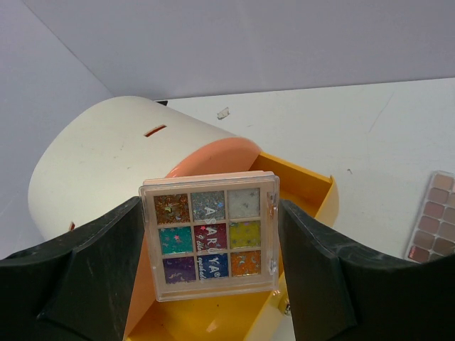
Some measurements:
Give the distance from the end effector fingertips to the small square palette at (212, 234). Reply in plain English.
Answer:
From the end effector fingertips to the small square palette at (212, 234) it is 1.6 centimeters.
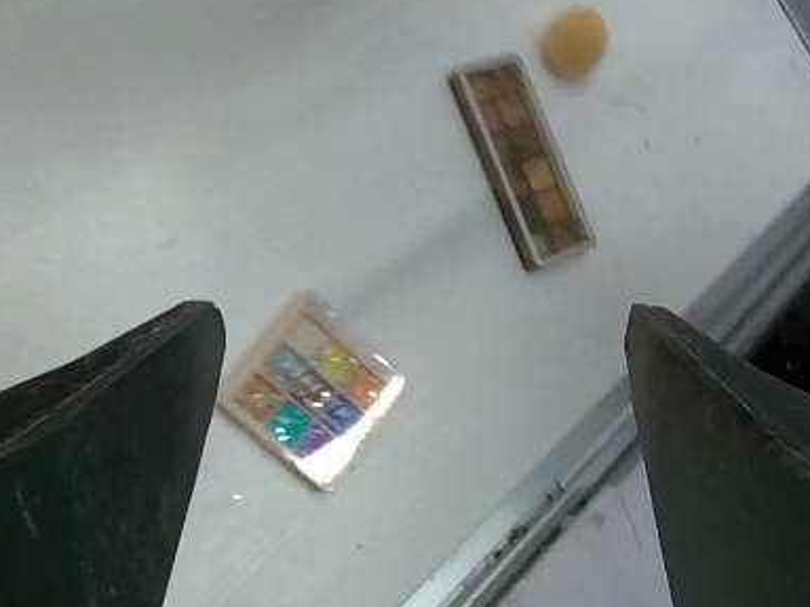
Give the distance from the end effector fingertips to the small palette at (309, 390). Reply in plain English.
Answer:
From the end effector fingertips to the small palette at (309, 390) it is 26.8 centimeters.
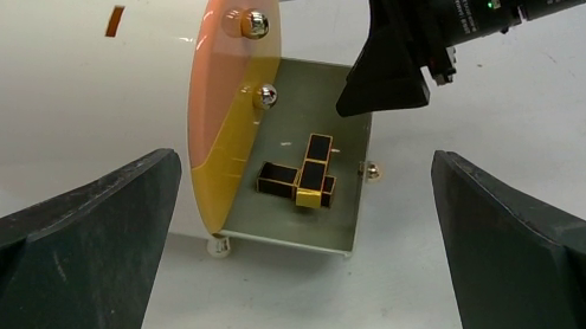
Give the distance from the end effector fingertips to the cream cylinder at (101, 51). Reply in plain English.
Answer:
From the end effector fingertips to the cream cylinder at (101, 51) it is 18.7 centimeters.
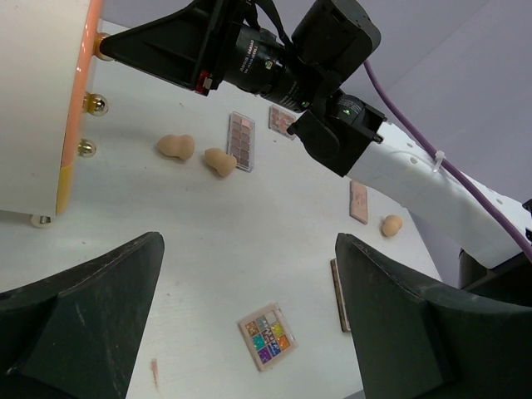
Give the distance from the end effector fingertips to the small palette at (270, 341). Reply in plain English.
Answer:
From the end effector fingertips to the small palette at (270, 341) it is 36.4 centimeters.
